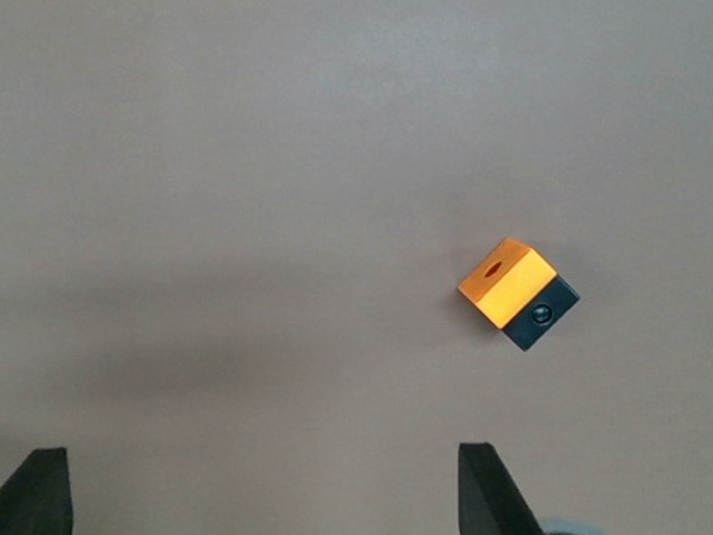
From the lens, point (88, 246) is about 25.2 inches away.
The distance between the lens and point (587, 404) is 27.9 inches.
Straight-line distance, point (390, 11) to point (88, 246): 14.8 inches.
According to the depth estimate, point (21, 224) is 24.9 inches from the camera.
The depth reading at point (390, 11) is 24.4 inches.
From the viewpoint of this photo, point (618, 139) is 25.9 inches away.
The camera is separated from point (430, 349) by 27.0 inches.
